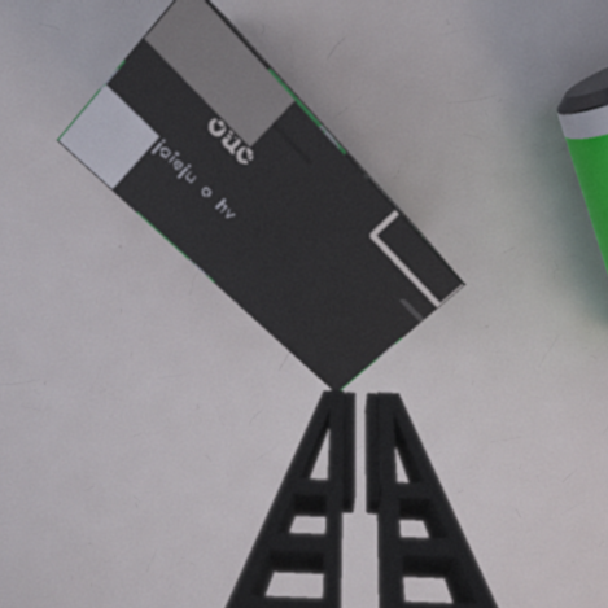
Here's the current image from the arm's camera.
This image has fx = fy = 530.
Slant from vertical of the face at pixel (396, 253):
90°
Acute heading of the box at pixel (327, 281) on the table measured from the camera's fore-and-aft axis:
48°
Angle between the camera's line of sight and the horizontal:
70°
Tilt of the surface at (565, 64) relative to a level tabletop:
0°
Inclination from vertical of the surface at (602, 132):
35°
